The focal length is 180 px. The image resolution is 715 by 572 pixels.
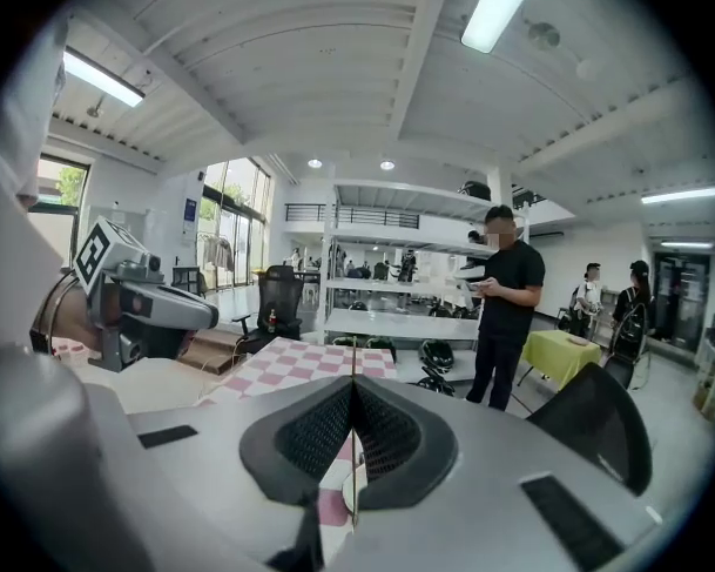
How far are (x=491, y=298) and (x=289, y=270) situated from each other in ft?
5.969

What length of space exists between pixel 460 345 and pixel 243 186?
5966 mm

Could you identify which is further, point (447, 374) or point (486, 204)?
point (447, 374)

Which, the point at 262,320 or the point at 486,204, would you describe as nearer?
the point at 486,204

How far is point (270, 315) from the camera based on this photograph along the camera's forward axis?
5.580 ft

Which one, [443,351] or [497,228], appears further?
[443,351]

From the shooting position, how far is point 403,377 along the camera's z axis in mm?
1484

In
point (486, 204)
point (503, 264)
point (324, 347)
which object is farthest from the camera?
point (486, 204)

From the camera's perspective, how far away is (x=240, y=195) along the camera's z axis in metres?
3.967

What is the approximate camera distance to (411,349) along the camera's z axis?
6.704 ft

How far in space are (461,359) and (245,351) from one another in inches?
88.55

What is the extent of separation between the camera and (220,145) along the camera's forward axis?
1.634 meters

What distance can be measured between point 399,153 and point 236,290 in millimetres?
4662

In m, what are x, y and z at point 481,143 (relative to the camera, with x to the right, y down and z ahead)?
(1.516, -1.737, 1.580)

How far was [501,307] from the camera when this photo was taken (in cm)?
96.1

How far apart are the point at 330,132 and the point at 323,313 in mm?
1992

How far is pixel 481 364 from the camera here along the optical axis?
1.139 metres

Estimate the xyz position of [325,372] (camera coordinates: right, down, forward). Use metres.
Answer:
(-0.117, 0.321, 0.614)

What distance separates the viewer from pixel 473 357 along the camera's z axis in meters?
1.825

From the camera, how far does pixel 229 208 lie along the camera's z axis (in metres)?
3.705

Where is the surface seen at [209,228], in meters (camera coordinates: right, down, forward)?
(-3.293, -1.303, 3.211)

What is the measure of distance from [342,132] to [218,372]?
2.883m

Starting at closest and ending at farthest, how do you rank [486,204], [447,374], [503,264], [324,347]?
1. [324,347]
2. [503,264]
3. [486,204]
4. [447,374]
